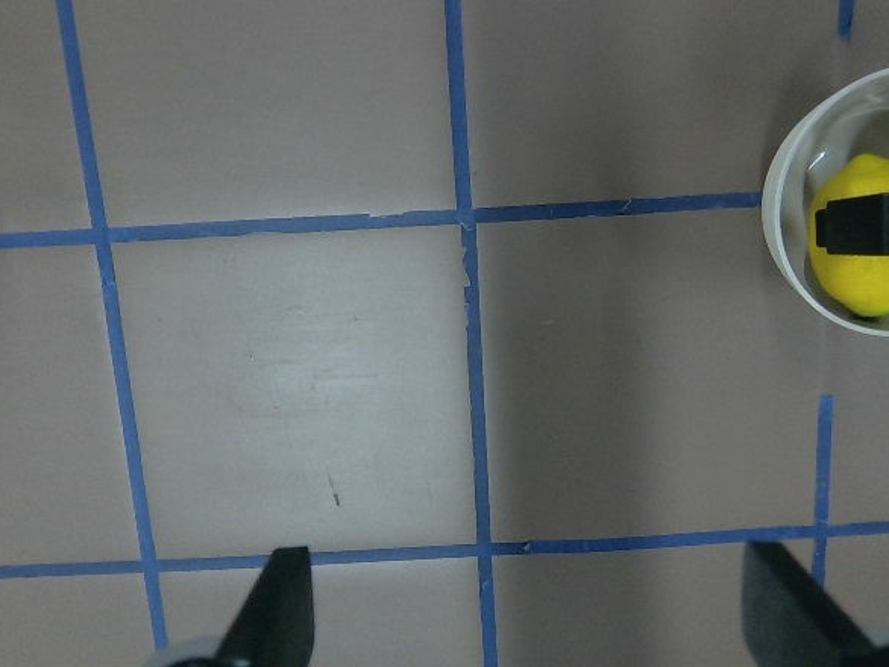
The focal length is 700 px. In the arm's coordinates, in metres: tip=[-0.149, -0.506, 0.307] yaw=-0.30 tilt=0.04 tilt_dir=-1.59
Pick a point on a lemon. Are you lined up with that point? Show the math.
Lemon: at (870, 284)
Where the gripper would land: (485, 321)
Error right in the picture ≈ 0.225 m
Error up in the picture ≈ 0.028 m
Picture right, in the arm's axes = (cos(yaw), sin(yaw)) = (cos(-0.30), sin(-0.30)) = (0.955, -0.296)
Picture up, in the arm's axes = (-sin(yaw), cos(yaw)) = (0.296, 0.955)
Move = error right · picture right + error up · picture up = 0.225 · (0.955, -0.296) + 0.028 · (0.296, 0.955) = (0.223, -0.040) m
Target = tip + move = (-0.149, -0.506) + (0.223, -0.040) = (0.074, -0.546) m
Length of the move = √(0.223² + (-0.040)²) = 0.227 m
Lined up (within 0.02 m)? 0.227 ≥ 0.02, so no
